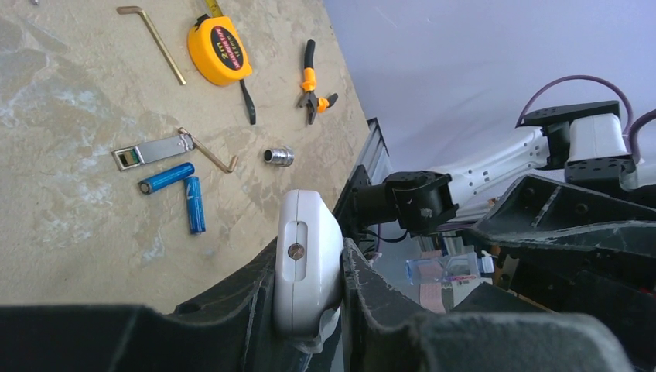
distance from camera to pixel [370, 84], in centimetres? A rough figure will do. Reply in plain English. The distance from the camera to pixel [370, 84] is 73 centimetres.
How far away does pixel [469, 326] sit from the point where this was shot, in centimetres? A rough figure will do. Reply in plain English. Looking through the camera, pixel [469, 326] is about 3 centimetres away.
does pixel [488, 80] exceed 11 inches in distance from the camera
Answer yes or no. Yes
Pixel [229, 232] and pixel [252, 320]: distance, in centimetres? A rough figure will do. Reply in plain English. The distance of pixel [229, 232] from pixel [252, 320] is about 22 centimetres.
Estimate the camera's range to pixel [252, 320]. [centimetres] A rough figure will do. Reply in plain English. The camera sees pixel [252, 320] at a depth of 7 centimetres.
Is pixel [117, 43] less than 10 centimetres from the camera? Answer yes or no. No
